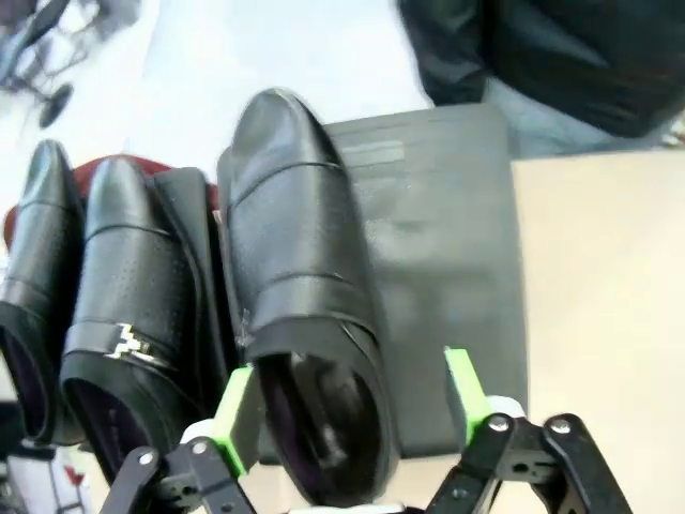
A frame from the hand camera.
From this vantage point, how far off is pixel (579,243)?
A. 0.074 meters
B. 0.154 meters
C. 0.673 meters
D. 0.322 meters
D

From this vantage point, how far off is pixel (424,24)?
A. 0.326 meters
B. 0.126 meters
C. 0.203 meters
A

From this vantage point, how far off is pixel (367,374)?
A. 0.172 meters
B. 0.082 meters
A

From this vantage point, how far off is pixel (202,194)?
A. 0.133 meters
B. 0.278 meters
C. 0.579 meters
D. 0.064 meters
B

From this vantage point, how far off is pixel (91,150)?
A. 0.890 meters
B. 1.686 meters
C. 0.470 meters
B

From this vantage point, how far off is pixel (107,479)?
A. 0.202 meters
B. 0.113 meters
A

